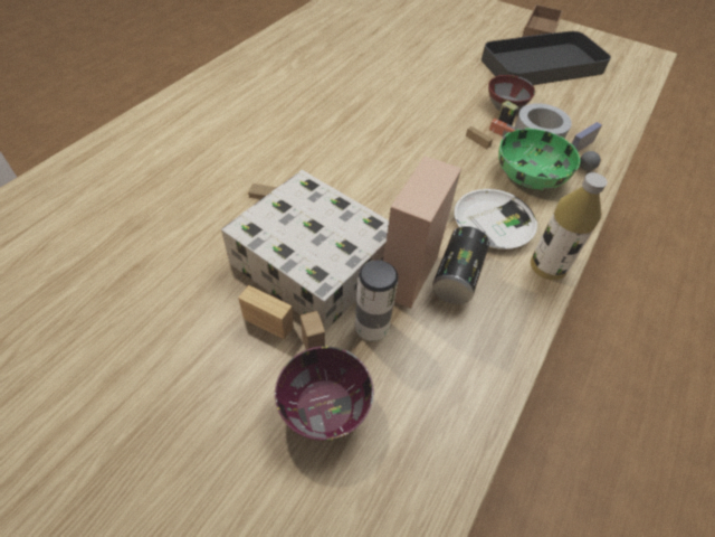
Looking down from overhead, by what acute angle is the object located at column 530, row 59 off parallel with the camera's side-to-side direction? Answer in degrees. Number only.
18
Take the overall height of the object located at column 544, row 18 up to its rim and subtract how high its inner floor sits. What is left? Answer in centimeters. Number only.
3.1
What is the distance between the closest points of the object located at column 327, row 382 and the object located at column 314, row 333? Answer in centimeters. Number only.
1.1
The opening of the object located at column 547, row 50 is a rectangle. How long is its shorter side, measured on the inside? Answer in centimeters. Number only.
15.2
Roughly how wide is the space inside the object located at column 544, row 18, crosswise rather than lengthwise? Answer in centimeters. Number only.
7.3
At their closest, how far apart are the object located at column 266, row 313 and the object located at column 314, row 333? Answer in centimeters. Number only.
2.2
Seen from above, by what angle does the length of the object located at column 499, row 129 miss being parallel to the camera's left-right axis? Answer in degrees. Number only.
39
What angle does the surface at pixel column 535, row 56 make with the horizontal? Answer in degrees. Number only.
0
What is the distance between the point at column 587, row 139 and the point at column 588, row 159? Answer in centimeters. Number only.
7.6
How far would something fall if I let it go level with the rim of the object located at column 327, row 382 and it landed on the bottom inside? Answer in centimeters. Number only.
5.0
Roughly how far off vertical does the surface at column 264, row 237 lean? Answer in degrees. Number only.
90
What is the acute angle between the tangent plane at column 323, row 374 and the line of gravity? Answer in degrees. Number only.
37
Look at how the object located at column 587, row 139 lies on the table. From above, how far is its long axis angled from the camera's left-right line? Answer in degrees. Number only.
39
